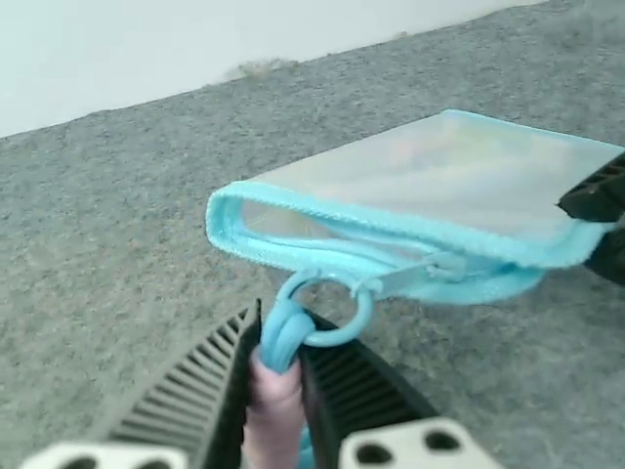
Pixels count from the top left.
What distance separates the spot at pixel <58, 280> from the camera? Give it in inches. 11.3in
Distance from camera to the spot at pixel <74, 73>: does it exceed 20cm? yes
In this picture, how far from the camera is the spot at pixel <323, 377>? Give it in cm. 9.4cm
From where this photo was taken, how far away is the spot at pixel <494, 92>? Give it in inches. 14.5in
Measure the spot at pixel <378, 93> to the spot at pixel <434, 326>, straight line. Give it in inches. 9.6in
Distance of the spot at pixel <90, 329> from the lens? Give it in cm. 25.5cm
